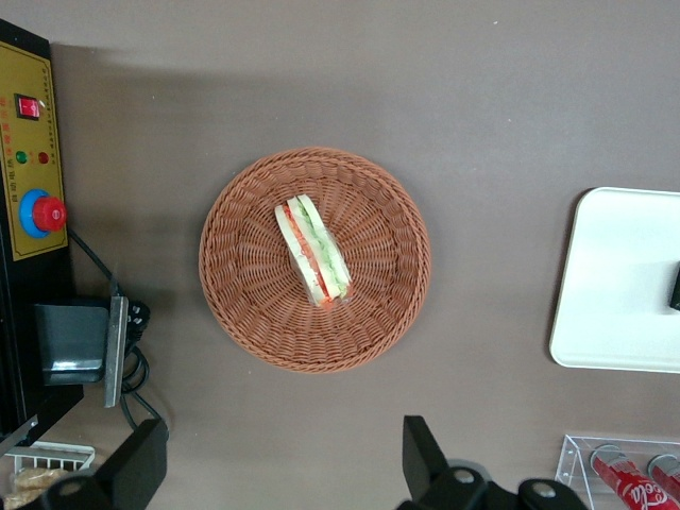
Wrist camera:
The round reddish-brown basket width?
A) 23.7 in
B) 11.5 in
C) 5.5 in
D) 2.7 in
Answer: B
how far is it the beige tray at column 623, row 288 to the sandwich at column 312, row 250
A) 32.0 in
B) 17.9 in
Answer: B
How far does the camera sit from the beige tray?
A) 23.1 in
B) 12.5 in
C) 42.8 in
Answer: A
Would you say the sandwich or the round reddish-brown basket is farther from the camera?
A) the sandwich
B) the round reddish-brown basket
Answer: B
